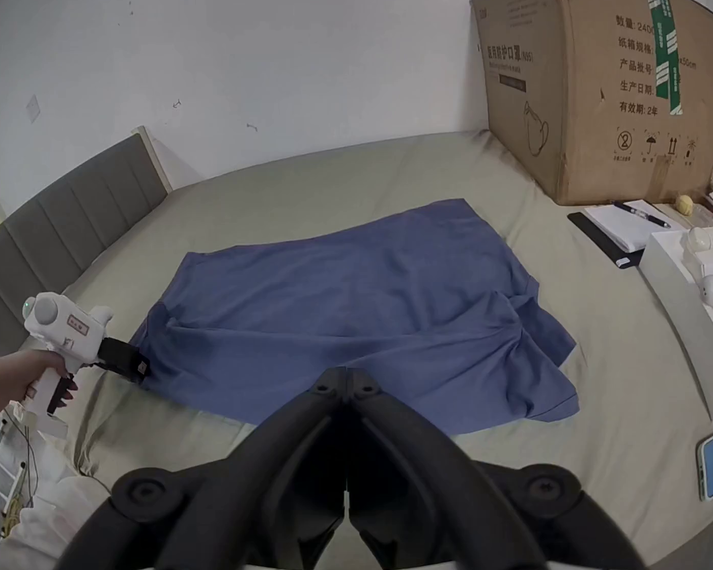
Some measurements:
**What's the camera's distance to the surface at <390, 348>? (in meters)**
Close to 0.326 m.

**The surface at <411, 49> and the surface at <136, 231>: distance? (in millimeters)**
That's roughly 1230 mm.

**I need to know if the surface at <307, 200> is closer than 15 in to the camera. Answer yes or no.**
no

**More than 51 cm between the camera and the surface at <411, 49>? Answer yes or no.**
yes

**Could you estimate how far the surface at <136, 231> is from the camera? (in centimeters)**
Approximately 89.9 cm.

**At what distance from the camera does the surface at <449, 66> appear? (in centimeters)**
77.7 cm or so.

